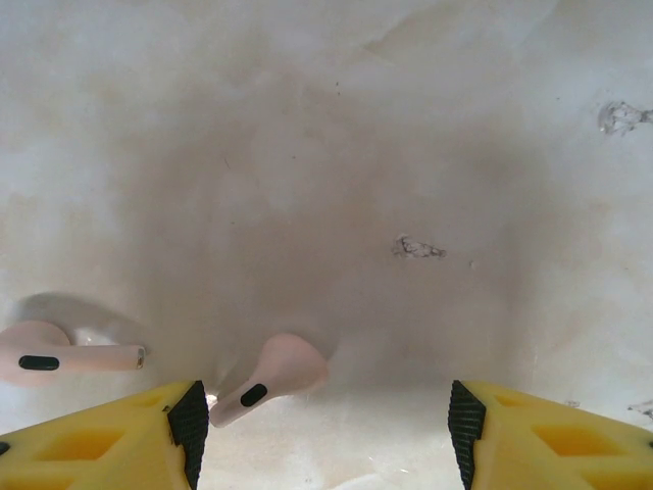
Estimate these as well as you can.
Taking depth into account, the point at (233,271) and the point at (563,423) are 7.3 cm apart.
In camera coordinates, the point at (26,212) has a depth of 9.2 cm.
The estimated distance from the point at (15,93) to the point at (26,212) is 2.6 cm.
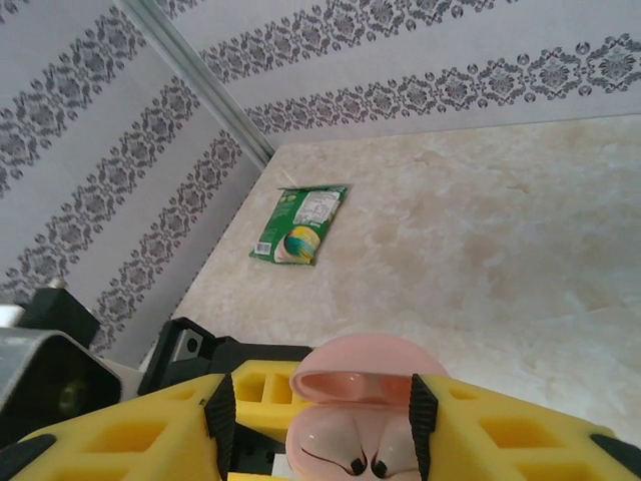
Taking depth into account, the point at (375,88) and the point at (116,63) are 42.6 cm apart.
In camera coordinates, the point at (374,47) has a depth of 54.4 cm.
The estimated distance from the point at (374,47) to the point at (172,252) is 50.4 cm.
